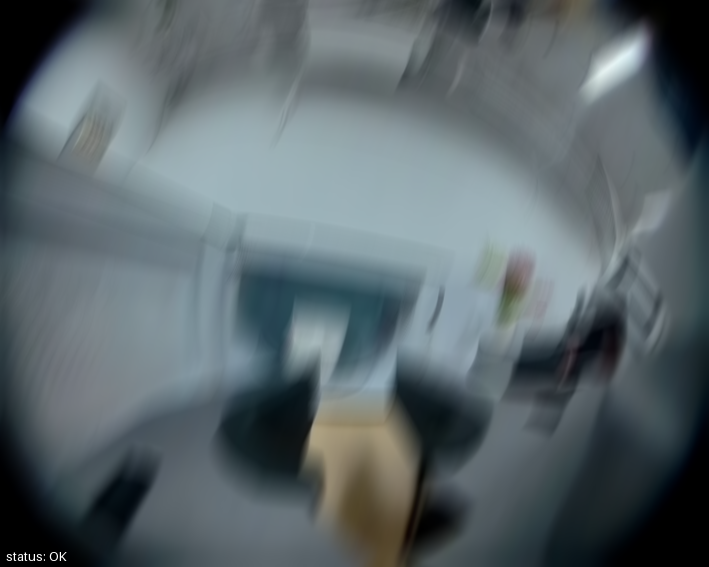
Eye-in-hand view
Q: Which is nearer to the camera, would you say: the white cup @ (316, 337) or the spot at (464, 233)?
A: the white cup @ (316, 337)
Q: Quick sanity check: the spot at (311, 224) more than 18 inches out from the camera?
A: yes
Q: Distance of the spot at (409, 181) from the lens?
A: 43.4 inches
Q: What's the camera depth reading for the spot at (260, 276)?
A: 13.5 inches
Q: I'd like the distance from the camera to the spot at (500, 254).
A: 47.2 inches
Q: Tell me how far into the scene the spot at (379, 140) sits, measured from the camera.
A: 42.6 inches
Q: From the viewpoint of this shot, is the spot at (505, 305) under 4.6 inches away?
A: no
